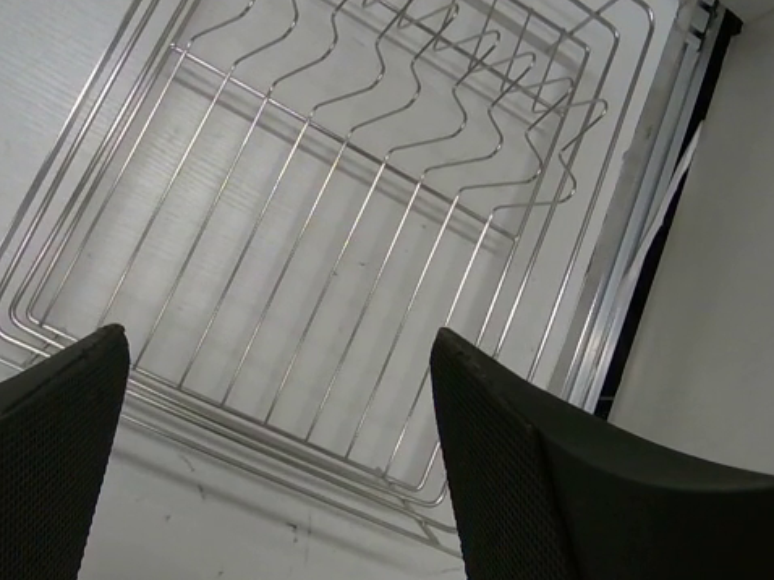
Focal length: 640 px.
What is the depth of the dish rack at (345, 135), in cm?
47.7
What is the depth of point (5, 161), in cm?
39.8
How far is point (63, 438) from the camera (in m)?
0.11
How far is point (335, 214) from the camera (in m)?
0.45
